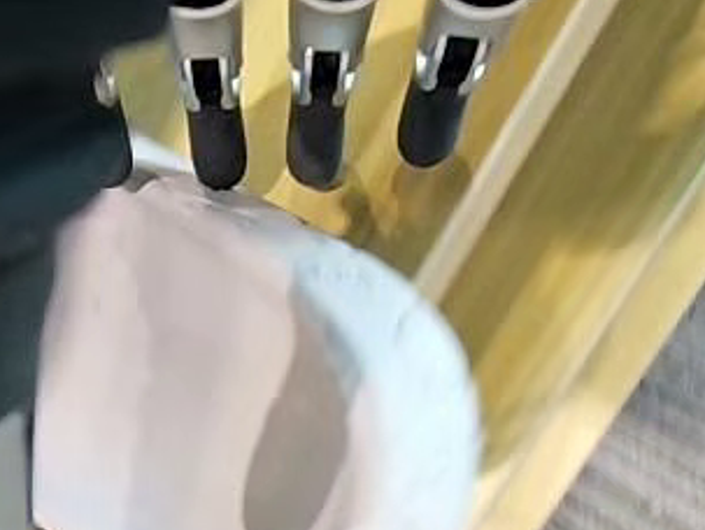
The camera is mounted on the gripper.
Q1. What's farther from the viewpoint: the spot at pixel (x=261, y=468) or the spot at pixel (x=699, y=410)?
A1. The spot at pixel (x=699, y=410).

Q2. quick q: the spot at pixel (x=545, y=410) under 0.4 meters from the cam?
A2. Yep.

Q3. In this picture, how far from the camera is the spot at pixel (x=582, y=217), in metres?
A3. Looks like 0.195 meters.

